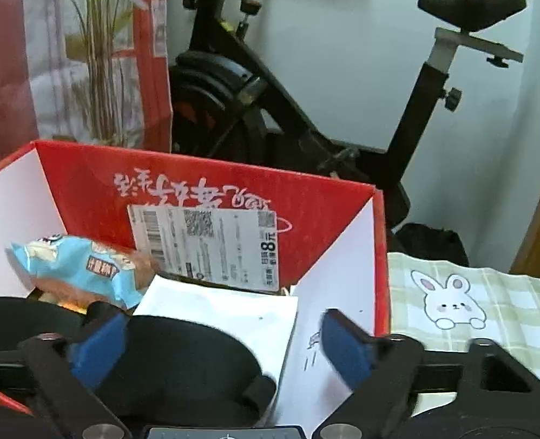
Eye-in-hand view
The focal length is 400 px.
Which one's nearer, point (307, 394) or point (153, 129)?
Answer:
point (307, 394)
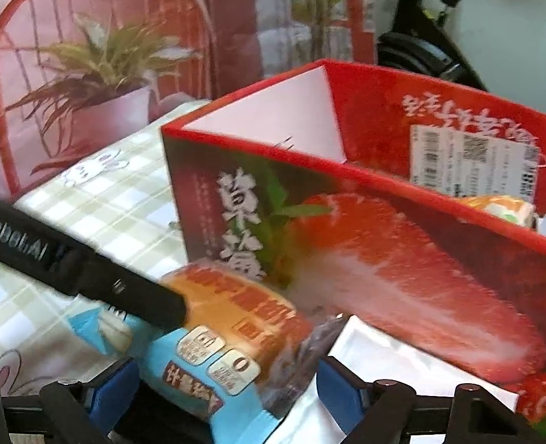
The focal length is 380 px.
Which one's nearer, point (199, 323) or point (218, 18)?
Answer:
point (199, 323)
